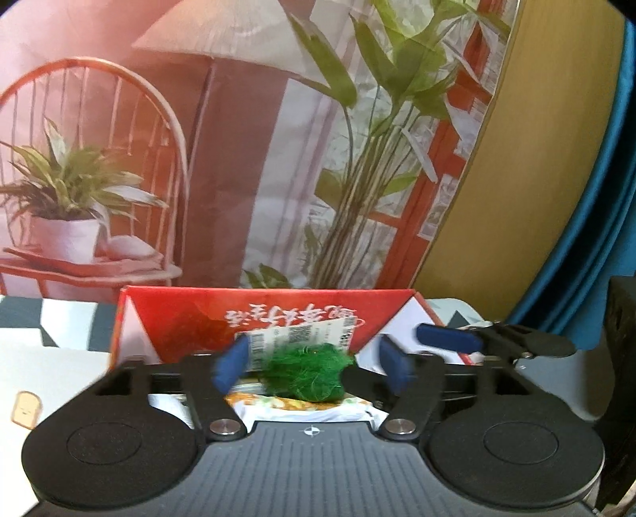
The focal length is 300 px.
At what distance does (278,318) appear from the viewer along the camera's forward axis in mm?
282

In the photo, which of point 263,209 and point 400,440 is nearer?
point 400,440

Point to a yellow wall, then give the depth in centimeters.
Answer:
(517, 199), 52.4 centimeters

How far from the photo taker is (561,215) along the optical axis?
49.1cm

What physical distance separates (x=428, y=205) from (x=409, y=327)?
0.34 m

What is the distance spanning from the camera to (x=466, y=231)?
23.55 inches

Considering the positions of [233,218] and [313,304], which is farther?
[233,218]

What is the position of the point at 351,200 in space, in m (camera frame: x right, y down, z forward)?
(0.068, -0.120, 0.512)

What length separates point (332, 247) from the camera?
56.4 cm

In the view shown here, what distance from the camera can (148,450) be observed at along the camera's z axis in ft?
0.15

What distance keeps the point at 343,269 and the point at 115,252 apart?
1.423 feet

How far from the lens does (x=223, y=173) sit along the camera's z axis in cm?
41.7

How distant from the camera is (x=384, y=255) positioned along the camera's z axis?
605 millimetres

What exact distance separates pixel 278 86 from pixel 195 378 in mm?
400

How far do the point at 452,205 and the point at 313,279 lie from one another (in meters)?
0.34

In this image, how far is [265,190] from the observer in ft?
1.50

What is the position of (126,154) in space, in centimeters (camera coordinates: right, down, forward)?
(-26.6, -16.3, 34.2)

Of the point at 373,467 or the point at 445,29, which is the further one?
the point at 445,29
